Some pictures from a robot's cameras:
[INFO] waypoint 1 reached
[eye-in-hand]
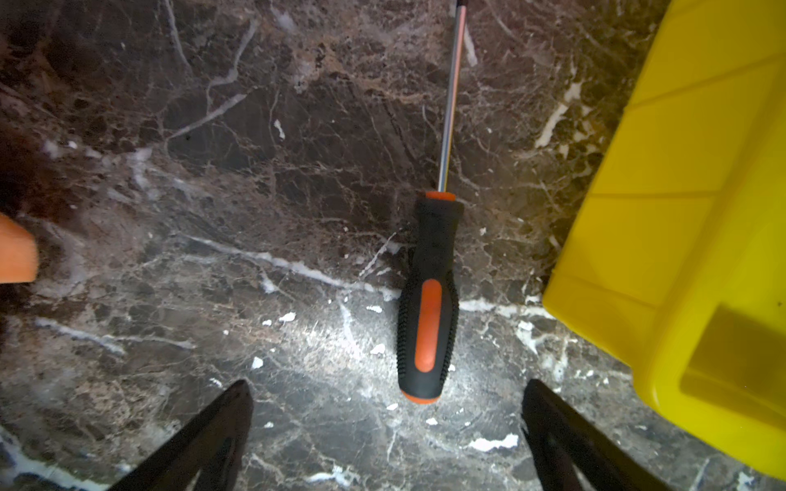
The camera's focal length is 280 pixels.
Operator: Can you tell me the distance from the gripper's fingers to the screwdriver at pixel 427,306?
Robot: 0.046 metres
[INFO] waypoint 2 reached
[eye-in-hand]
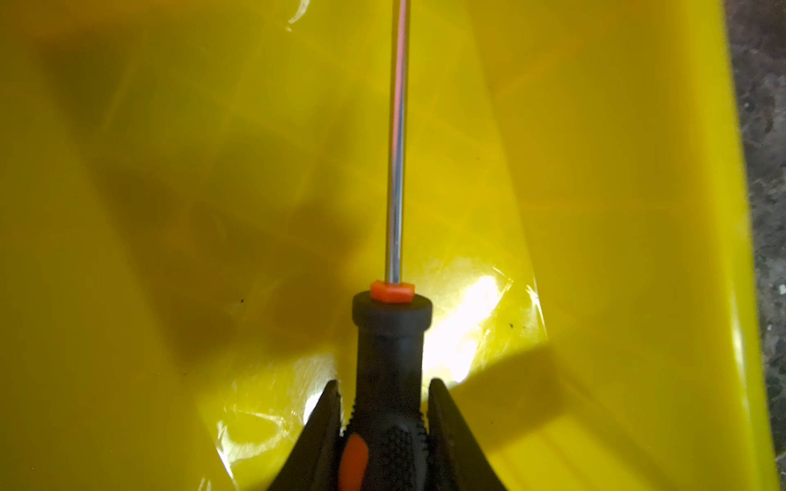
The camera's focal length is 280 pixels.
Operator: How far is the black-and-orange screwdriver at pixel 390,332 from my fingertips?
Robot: 0.034 metres
